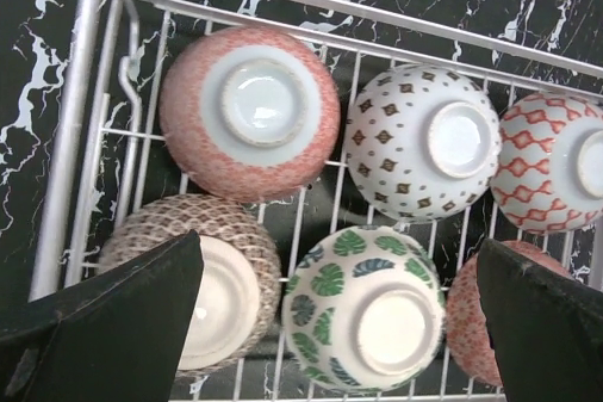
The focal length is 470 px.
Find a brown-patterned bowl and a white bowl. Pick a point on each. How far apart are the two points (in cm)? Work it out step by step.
Brown-patterned bowl: at (238, 295), depth ≈ 25.6 cm
White bowl: at (364, 305), depth ≈ 27.7 cm
Difference in the image plane ≈ 7.0 cm
Depth difference = 27.7 − 25.6 = 2.1 cm
Straight-line distance = √(difference in the image plane² + depth difference²) = √(7.0² + 2.1²) = 7.3 cm
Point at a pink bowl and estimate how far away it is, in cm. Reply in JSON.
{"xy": [472, 351], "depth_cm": 32.1}
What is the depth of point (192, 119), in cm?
25.3
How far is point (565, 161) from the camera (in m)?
0.32
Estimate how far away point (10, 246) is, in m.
0.31
